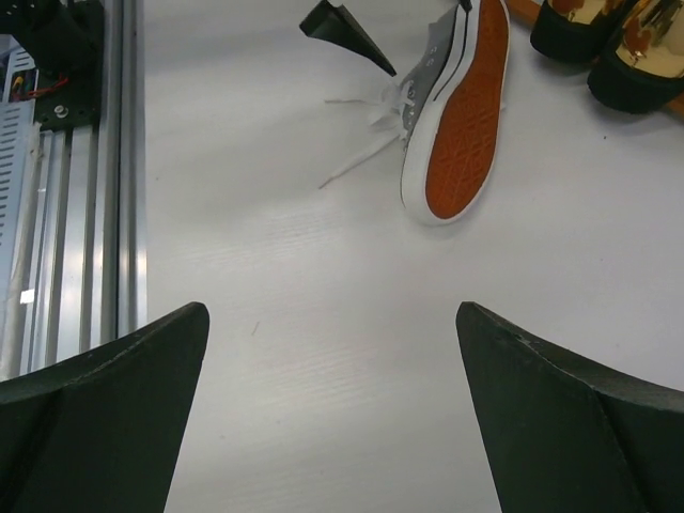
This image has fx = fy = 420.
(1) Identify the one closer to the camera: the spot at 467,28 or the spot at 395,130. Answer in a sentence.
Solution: Of the spot at 467,28 and the spot at 395,130, nearest the camera position is the spot at 467,28.
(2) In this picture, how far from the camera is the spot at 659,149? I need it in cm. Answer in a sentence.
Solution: Along the camera's viewing axis, the spot at 659,149 is 38.6 cm out.
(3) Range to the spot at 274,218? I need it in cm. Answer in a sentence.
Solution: From the lens, the spot at 274,218 is about 39.2 cm away.
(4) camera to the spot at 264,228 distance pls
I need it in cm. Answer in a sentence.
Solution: From where the picture was taken, the spot at 264,228 is about 38.9 cm away.
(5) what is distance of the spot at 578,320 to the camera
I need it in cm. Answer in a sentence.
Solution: The camera is separated from the spot at 578,320 by 33.2 cm.
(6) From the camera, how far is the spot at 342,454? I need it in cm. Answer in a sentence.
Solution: From the lens, the spot at 342,454 is about 30.9 cm away.
